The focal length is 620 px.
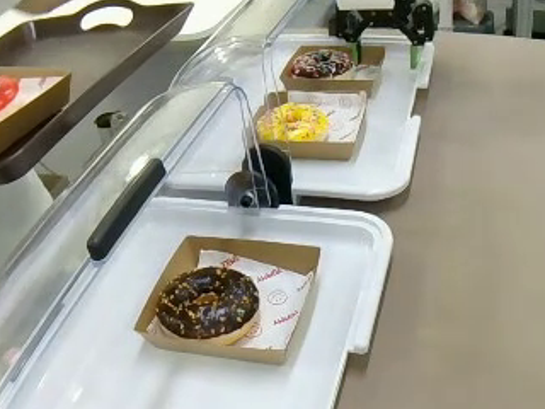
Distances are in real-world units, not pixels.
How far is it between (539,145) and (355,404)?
45.3 centimetres

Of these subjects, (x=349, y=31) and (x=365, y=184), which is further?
(x=349, y=31)

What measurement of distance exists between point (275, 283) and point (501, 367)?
0.22m

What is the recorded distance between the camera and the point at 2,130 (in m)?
0.50

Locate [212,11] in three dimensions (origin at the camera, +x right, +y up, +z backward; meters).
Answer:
(-0.144, 0.447, -1.381)

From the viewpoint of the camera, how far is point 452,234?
0.62 m

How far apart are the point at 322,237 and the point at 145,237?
0.19 meters

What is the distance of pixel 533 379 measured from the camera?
0.47 m

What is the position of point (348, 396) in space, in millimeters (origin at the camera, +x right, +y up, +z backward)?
(60, -154, -479)

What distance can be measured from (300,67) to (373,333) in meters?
0.50

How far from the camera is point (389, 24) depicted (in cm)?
88.2

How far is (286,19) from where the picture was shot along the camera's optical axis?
2.263 feet

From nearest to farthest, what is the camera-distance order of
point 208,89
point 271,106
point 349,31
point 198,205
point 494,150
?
1. point 208,89
2. point 198,205
3. point 494,150
4. point 271,106
5. point 349,31

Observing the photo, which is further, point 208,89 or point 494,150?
point 494,150

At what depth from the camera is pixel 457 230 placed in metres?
0.63

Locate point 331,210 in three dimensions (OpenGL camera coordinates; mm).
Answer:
(60, -6, -635)

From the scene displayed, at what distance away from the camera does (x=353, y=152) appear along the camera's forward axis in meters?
0.73

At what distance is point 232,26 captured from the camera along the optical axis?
69.2 centimetres

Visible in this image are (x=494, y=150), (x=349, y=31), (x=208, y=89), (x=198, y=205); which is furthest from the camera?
(x=349, y=31)

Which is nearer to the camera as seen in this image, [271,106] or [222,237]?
[222,237]

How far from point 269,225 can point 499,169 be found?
291 mm

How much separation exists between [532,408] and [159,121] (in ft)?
1.24

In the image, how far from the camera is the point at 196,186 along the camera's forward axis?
2.326 feet
